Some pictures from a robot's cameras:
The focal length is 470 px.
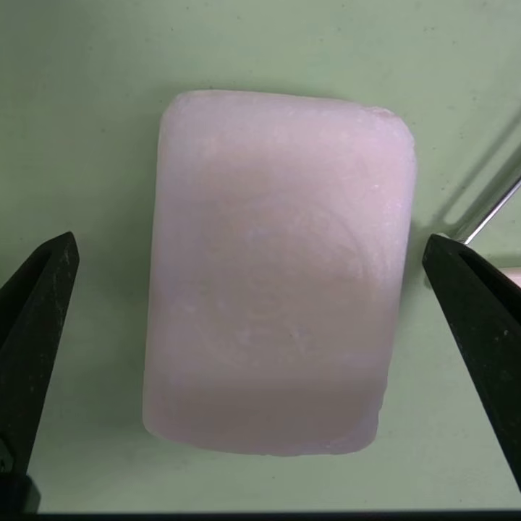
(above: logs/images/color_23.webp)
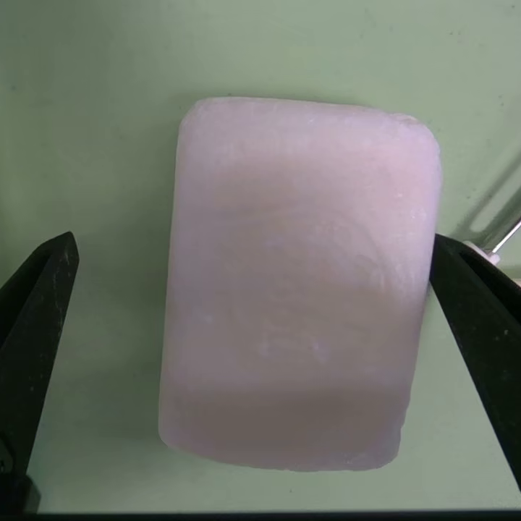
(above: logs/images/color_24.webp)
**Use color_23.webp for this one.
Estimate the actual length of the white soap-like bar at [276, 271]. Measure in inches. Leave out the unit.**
3.4

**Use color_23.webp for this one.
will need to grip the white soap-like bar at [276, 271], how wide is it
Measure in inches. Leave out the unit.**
2.4

